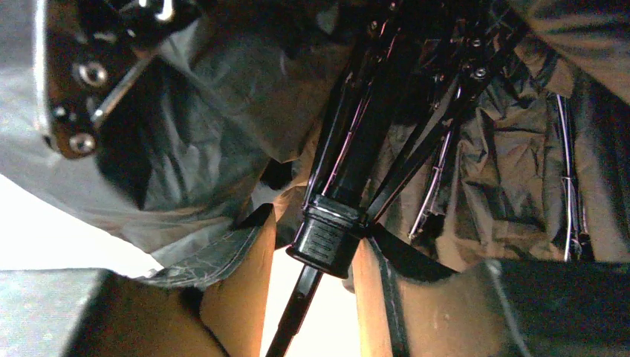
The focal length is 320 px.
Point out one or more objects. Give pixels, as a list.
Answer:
- thin shaft [293,320]

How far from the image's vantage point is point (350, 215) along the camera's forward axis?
0.118m

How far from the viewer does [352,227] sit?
11.6 centimetres

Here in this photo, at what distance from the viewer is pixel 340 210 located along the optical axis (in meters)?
0.118

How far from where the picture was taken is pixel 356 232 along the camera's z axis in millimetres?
116

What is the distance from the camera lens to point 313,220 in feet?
0.384

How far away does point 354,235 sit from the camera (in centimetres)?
11.6
